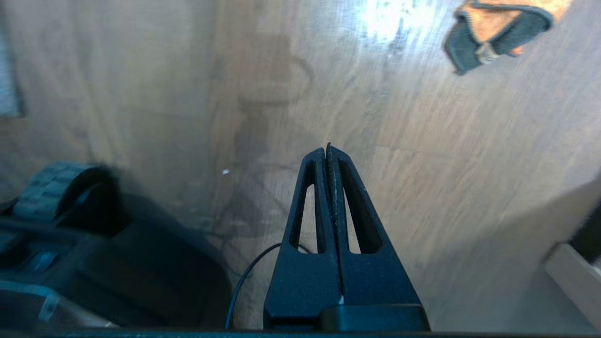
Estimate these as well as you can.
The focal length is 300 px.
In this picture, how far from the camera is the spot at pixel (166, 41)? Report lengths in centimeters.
Somewhere near 39.7 centimeters.
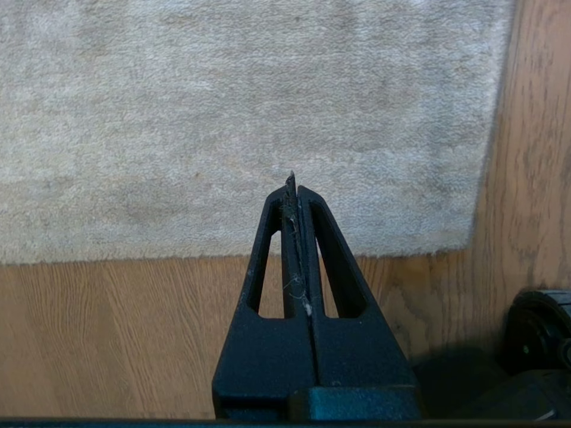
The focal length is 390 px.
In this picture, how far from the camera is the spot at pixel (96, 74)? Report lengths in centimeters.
Somewhere near 42.4 centimeters.
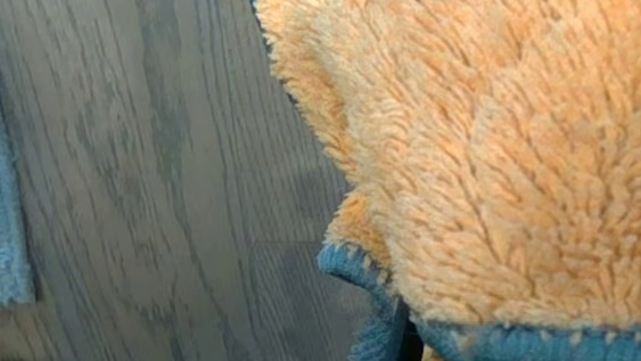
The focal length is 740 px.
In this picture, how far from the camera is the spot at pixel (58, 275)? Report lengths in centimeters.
Somewhere near 52.3 centimeters.
